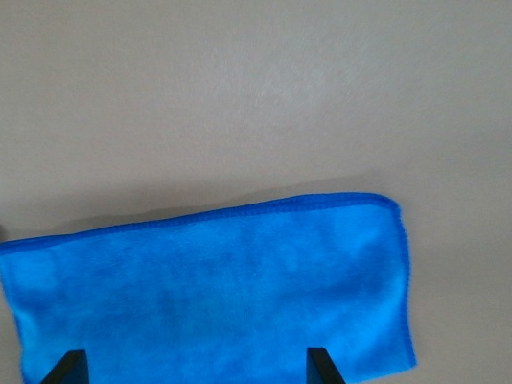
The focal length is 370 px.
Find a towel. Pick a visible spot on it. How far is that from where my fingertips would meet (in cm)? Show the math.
Where the fingertips would meet: at (197, 355), depth: about 16.4 cm
Towel: at (210, 305), depth: about 25.0 cm
Forward = object depth - fingertip depth = 25.0 - 16.4 = 8.6 cm
Right of the fingertips: about 0.3 cm
Down from the fingertips: about -0.2 cm
Total distance = sqrt(forward^2 + right^2 + down^2) = sqrt(8.6^2 + 0.3^2 + (-0.2)^2) = 8.6 cm
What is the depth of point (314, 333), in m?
0.251
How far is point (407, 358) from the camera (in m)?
0.255
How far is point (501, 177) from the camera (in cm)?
23.8
